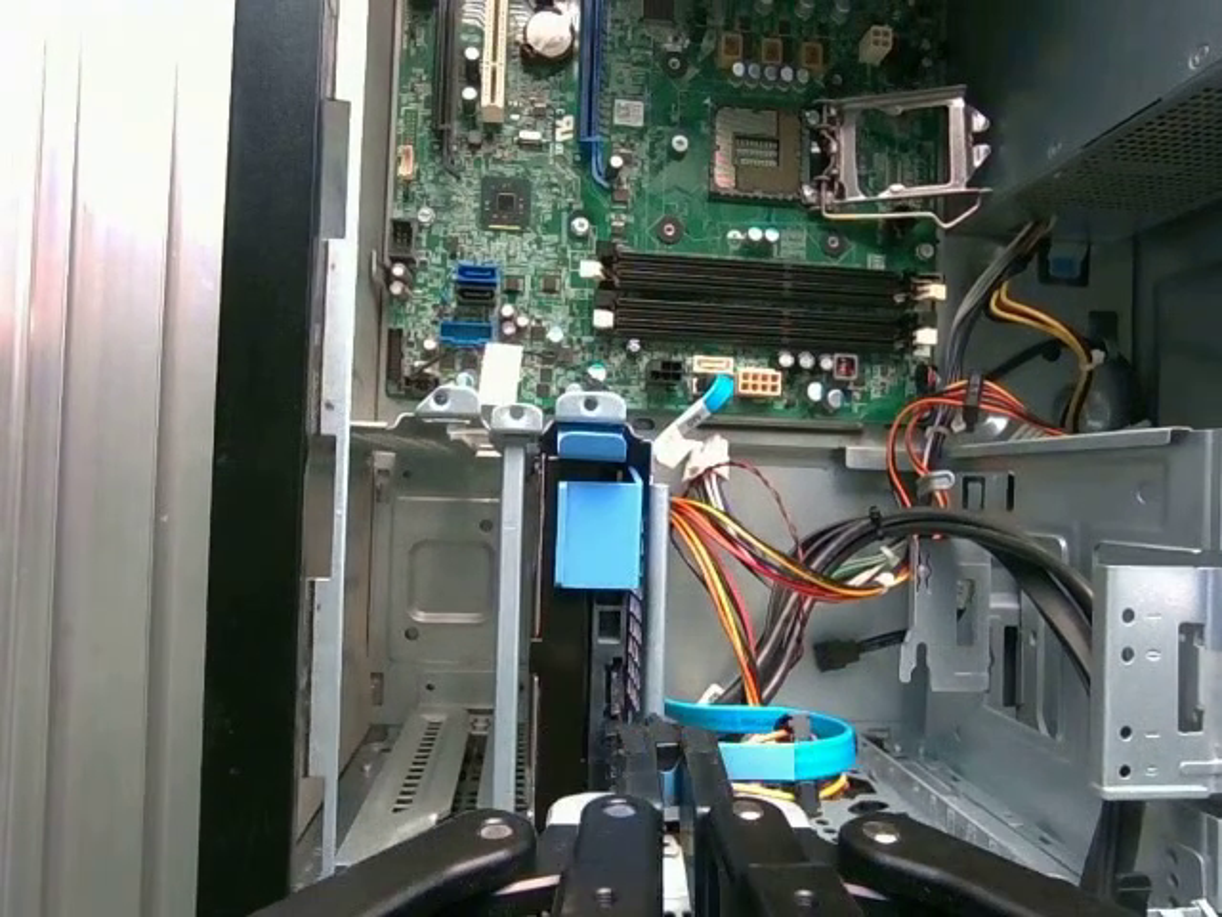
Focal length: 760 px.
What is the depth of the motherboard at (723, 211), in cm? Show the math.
Actual size ≈ 22.6 cm
Edge pixels: (390, 211), (915, 211)
Size in pixels = 915 - 390 = 525 px
Distance from the camera = focal length × actual size / size in pixels = 760 × 22.6 / 525 = 32.7 cm
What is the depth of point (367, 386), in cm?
29.6
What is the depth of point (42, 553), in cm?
31.8
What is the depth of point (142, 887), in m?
0.320
